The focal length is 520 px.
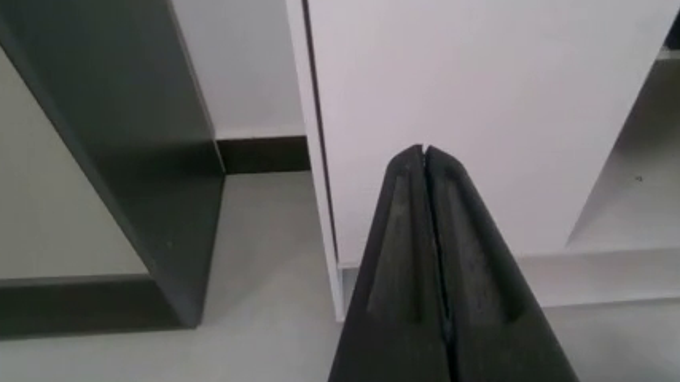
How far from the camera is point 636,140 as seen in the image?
49.8 centimetres

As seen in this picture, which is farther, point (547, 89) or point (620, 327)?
point (620, 327)

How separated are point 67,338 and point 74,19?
1.106 ft

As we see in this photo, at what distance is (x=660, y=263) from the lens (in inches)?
20.10

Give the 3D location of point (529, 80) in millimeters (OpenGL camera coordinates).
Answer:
(109, 63, -290)

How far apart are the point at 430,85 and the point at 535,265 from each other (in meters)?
0.303

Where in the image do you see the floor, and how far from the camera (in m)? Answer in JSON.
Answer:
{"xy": [257, 371], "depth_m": 0.497}

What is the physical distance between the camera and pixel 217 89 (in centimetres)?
56.4

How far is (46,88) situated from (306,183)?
0.372 metres

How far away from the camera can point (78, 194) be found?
0.362m

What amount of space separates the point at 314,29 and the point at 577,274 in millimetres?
393

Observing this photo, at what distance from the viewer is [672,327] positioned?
498 mm

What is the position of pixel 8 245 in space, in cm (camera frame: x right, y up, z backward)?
(-24.4, -4.1, -40.5)

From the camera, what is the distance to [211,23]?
0.503 m

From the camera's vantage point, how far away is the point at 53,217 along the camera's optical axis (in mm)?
379

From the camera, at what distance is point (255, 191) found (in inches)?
25.05

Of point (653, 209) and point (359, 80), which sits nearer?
point (359, 80)
